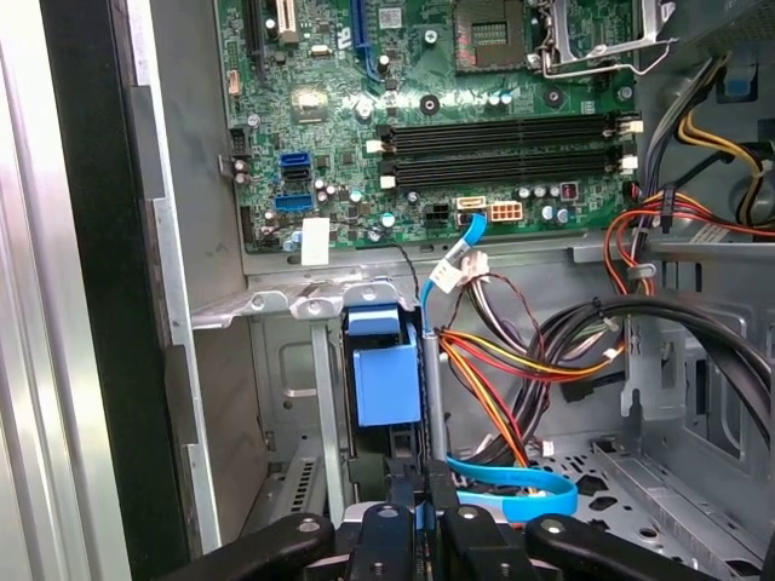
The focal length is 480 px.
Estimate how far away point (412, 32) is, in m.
0.28
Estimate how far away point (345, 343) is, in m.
0.16
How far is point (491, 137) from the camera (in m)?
0.29
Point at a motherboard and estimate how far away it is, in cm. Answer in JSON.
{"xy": [394, 120], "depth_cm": 28.8}
